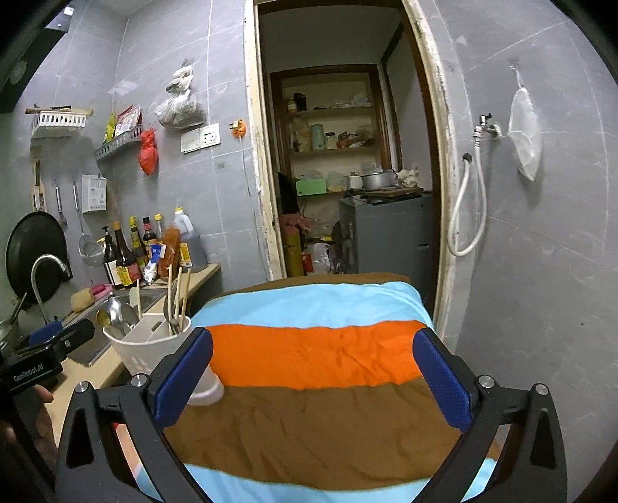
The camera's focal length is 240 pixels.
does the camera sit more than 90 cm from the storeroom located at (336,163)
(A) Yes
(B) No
A
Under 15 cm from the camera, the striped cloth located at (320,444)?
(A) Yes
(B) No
B
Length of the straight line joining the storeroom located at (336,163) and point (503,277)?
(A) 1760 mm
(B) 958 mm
A
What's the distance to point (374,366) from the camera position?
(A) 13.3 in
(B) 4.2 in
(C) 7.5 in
A
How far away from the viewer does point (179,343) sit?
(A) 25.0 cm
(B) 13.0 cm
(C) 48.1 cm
A
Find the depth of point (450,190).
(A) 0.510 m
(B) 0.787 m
B
